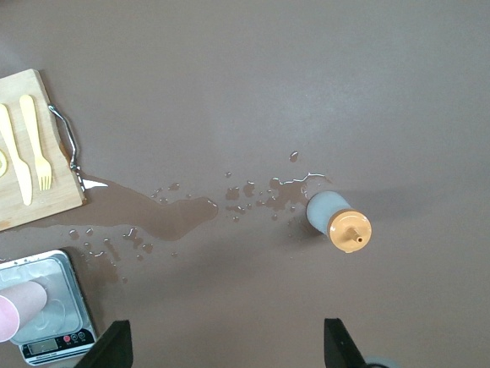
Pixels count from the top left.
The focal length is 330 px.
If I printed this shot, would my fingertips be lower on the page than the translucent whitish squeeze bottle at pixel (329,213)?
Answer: Yes.
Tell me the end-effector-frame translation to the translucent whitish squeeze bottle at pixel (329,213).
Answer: 12.4 cm to the right, 1.3 cm up, 29.4 cm forward.
